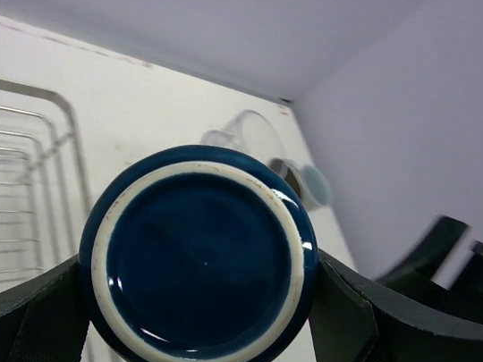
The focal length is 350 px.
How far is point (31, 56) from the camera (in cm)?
44.6
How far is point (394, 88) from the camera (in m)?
0.814
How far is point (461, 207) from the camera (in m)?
0.714
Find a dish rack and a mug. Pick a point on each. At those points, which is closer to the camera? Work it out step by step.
Dish rack: at (10, 196), depth ≈ 36.4 cm
Mug: at (199, 254), depth ≈ 11.4 cm
Compare the depths: 11.4 < 36.4
Answer: mug
